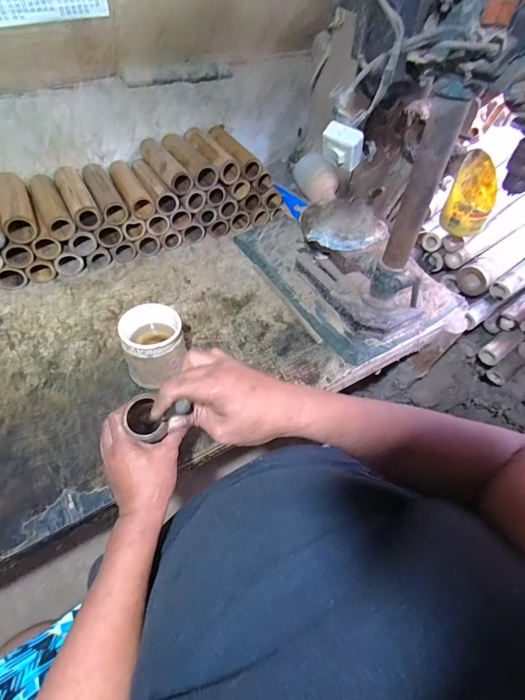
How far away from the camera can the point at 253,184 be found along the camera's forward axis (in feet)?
2.826

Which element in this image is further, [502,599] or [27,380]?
[27,380]

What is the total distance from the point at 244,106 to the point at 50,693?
1082 mm

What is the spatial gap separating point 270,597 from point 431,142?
1.884 ft

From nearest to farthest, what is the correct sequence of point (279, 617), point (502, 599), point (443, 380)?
point (502, 599) < point (279, 617) < point (443, 380)

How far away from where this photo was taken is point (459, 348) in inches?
40.61

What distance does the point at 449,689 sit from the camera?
0.184 metres

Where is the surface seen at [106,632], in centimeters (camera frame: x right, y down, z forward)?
(-14.3, 25.9, 33.0)

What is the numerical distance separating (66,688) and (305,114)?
116.8 centimetres

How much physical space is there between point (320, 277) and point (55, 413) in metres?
0.570

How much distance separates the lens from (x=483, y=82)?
0.412m

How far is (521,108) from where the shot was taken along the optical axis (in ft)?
1.252

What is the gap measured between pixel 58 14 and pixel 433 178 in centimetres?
69.8

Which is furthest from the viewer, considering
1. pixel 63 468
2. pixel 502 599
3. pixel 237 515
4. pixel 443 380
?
pixel 443 380

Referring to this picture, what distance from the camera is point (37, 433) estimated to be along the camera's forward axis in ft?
1.895

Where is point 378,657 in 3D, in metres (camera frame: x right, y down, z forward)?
(0.069, 0.183, 0.214)

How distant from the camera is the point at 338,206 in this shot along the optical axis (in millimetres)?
759

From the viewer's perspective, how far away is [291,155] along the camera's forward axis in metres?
1.057

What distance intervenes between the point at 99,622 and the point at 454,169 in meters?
0.933

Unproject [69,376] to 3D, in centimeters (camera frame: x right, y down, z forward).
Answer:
(-34.6, 4.8, 64.2)

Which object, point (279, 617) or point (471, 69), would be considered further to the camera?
point (471, 69)

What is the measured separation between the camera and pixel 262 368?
67.5 cm

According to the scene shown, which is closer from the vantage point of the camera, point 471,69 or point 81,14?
point 471,69
